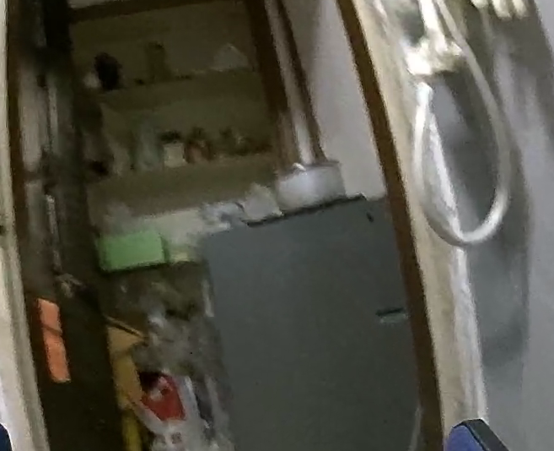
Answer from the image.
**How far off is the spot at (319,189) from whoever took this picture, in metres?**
1.329 metres.

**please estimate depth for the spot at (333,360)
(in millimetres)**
1121 millimetres.

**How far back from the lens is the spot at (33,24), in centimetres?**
160.5 centimetres.

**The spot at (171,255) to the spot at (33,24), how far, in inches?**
39.4 inches.

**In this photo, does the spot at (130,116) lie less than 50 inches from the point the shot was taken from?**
No.

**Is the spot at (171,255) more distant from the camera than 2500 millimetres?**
No.

